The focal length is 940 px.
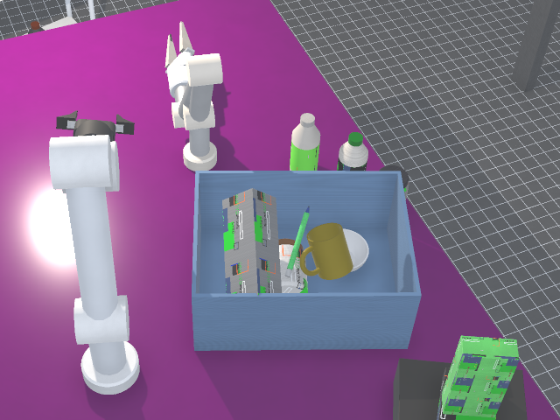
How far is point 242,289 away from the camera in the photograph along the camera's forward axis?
1.65m

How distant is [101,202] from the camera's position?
142.4 cm

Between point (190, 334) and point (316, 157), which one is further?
point (316, 157)

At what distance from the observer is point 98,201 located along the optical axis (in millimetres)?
1418

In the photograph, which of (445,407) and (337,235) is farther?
(337,235)

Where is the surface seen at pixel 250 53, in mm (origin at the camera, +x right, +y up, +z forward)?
(-72, 385, 2315)

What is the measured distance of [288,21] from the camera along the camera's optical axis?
11.390 ft

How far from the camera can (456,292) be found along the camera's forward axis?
6.094 ft

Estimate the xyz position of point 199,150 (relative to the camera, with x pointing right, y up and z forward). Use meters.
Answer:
(-0.172, 0.128, 2.011)

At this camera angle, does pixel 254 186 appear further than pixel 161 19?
No

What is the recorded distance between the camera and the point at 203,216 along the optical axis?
6.253ft

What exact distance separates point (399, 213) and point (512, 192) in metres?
1.25

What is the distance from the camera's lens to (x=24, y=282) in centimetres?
183.2

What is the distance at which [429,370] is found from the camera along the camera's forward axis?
1640 mm

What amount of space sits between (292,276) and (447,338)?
319 millimetres

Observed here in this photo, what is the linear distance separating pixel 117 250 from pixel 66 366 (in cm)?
27.8

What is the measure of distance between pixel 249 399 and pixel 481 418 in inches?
16.14

